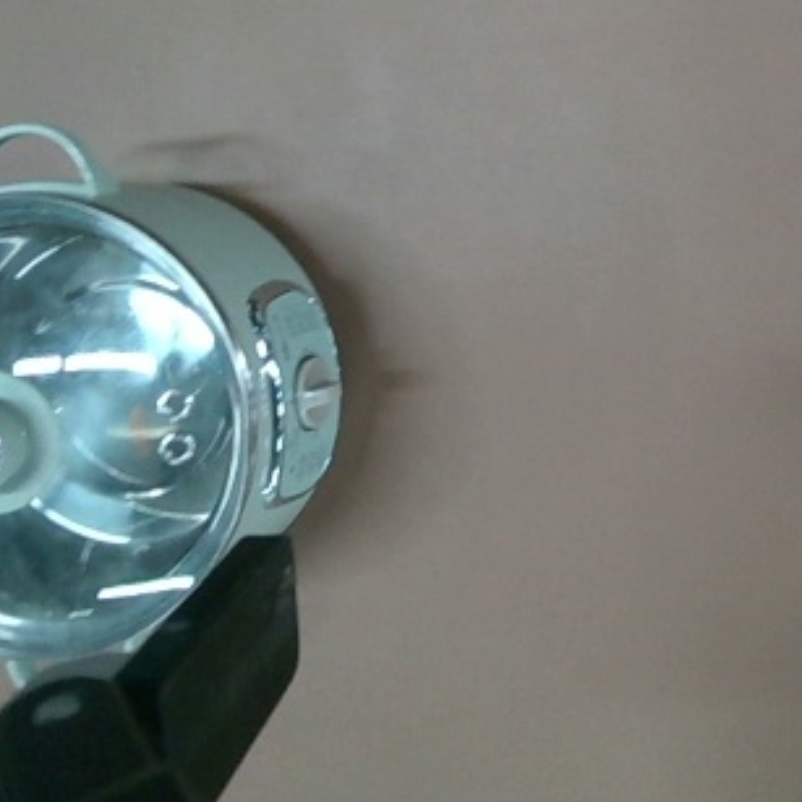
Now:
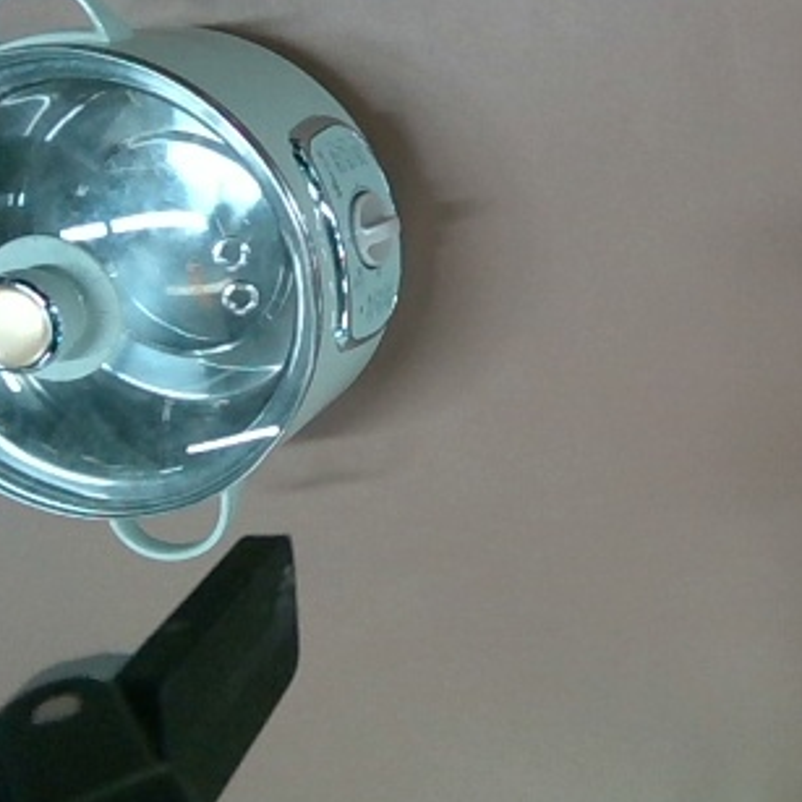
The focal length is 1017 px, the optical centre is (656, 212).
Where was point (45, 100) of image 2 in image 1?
[21, 241]
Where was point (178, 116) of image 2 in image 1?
[146, 267]
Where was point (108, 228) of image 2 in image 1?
[61, 365]
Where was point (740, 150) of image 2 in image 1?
[672, 348]
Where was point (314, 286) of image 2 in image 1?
[250, 441]
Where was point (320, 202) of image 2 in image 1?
[267, 361]
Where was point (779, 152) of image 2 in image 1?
[708, 354]
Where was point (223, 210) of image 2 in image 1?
[175, 358]
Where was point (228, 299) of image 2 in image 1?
[165, 448]
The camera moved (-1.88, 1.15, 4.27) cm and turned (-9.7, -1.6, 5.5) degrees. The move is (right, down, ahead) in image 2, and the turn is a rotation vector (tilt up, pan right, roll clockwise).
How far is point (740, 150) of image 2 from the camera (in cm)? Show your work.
Match in image 1: (672, 348)
Lens distortion: small
Without the rotation = (672, 348) rotated by (9.7, 1.6, -5.5) degrees = (705, 172)
Shift in x = 705 - 740 = -35 px
Pixels from centre = 705 - 656 = 49 px
Depth = (focal length × move right - pixels from centre × move ahead) / shift = (1017 × (-1.88) - 49 × 4.27) / (-35) = (-1911.96 - 209.23) / (-35) = -2121.19 / (-35) = 60.6 cm
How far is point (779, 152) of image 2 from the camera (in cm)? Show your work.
Match in image 1: (708, 354)
Lens distortion: small
Without the rotation = (708, 354) rotated by (9.7, 1.6, -5.5) degrees = (741, 174)
Shift in x = 741 - 779 = -38 px
Pixels from centre = 741 - 656 = 85 px
Depth = (focal length × move right - pixels from centre × move ahead) / shift = (1017 × (-1.88) - 85 × 4.27) / (-38) = (-1911.96 - 362.95) / (-38) = -2274.91 / (-38) = 59.9 cm
